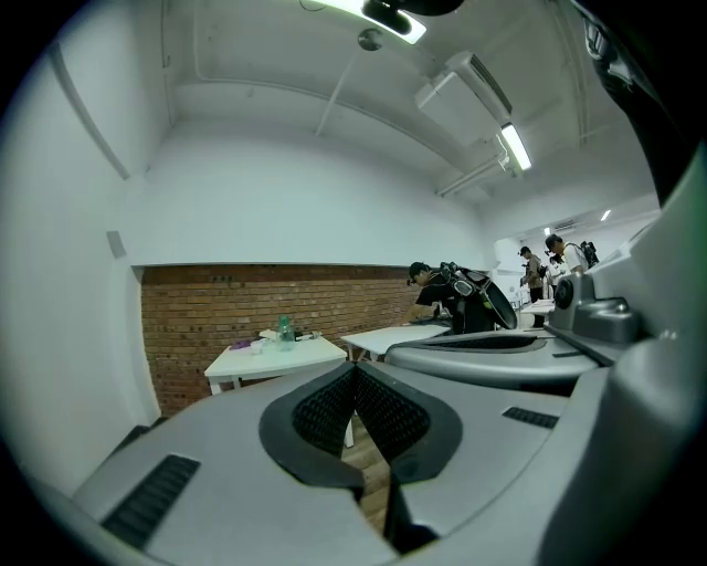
<question>Please compute the straight-line distance between the spot at (292, 295) and the spot at (474, 218). (Unit: feet) Format: JSON</question>
<answer>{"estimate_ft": 13}</answer>
<question>Please compute the straight-line distance between the spot at (503, 272) and the spot at (278, 257). (Unit: feet) Format: JSON</question>
<answer>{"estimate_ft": 15}</answer>
<question>Please compute the straight-line distance between the spot at (381, 233) and the spot at (471, 186). (Unit: feet) Format: JSON</question>
<answer>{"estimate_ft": 8}</answer>
<question>Camera-to-spot at (292, 295) range? (Unit: feet) Format: JSON</question>
<answer>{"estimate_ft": 5}</answer>
<question>What depth does the camera see the spot at (297, 325) at? (Unit: feet) Format: JSON</question>
<answer>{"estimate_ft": 5}</answer>
<question>I want to know how far the spot at (278, 257) is from the camera. (Unit: feet) Format: JSON</question>
<answer>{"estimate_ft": 4}</answer>
<question>Judge whether the spot at (471, 186) lies more than 15 feet away from the camera. Format: JSON</question>
<answer>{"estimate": false}</answer>
<question>how far away is the spot at (503, 272) from the camera in this shot
(Unit: feet) Format: JSON</question>
<answer>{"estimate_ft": 10}</answer>
